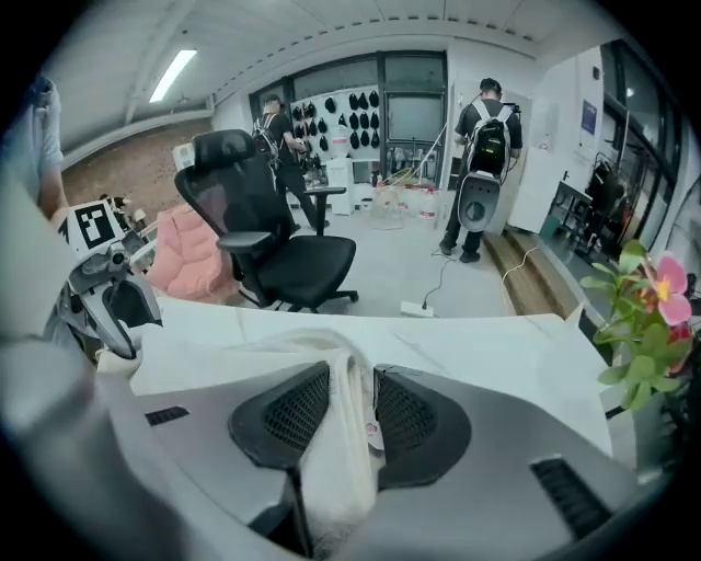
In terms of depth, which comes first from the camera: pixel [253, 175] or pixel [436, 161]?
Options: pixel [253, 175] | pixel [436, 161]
pixel [253, 175]
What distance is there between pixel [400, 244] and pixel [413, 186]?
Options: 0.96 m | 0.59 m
0.96 m
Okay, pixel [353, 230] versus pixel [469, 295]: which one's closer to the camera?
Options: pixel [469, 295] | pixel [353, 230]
pixel [469, 295]
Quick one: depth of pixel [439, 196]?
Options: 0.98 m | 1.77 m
1.77 m
